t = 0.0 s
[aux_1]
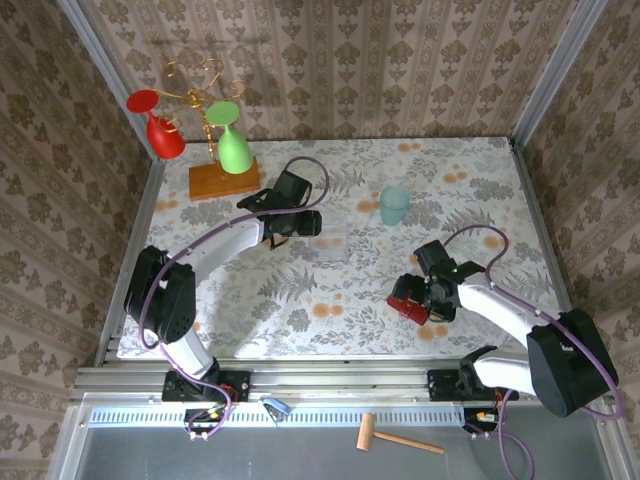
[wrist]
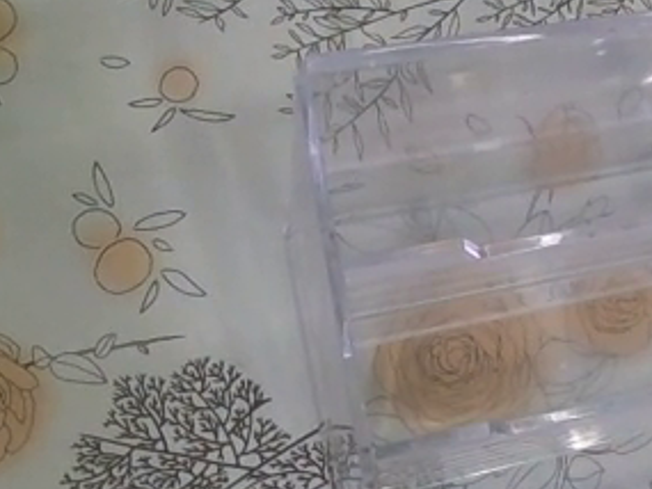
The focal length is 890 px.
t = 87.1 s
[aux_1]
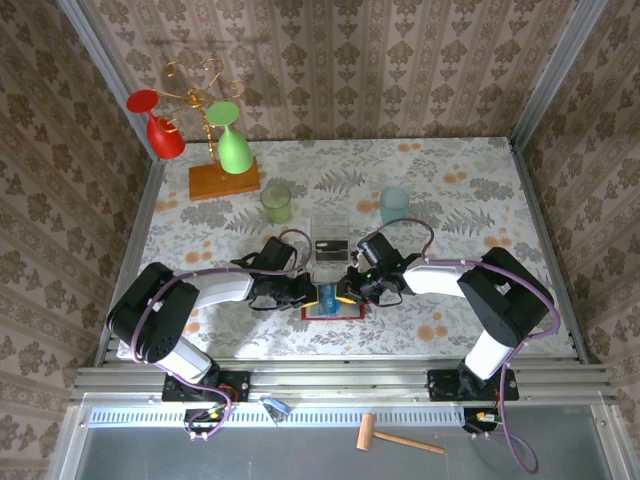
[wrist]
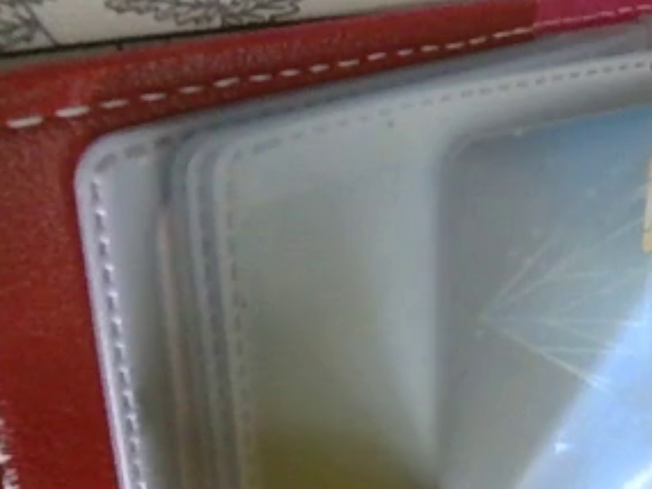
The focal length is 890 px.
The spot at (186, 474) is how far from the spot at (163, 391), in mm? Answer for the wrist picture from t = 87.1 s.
8 millimetres
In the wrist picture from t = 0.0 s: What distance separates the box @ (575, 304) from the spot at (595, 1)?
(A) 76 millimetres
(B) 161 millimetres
(A)
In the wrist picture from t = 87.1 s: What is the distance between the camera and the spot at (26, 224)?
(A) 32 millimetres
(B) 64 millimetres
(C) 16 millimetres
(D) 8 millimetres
(B)
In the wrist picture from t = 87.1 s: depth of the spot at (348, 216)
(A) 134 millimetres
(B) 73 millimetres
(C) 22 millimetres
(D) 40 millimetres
(B)
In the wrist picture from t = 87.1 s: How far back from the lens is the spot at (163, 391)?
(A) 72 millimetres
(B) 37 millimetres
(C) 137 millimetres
(A)
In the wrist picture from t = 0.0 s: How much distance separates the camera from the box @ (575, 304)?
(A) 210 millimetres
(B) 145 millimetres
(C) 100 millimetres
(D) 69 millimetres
(A)
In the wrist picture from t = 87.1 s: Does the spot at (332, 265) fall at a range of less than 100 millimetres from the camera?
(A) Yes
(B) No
(A)
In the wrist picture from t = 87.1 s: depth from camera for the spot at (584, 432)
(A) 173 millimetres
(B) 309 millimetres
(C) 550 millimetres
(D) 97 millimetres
(D)
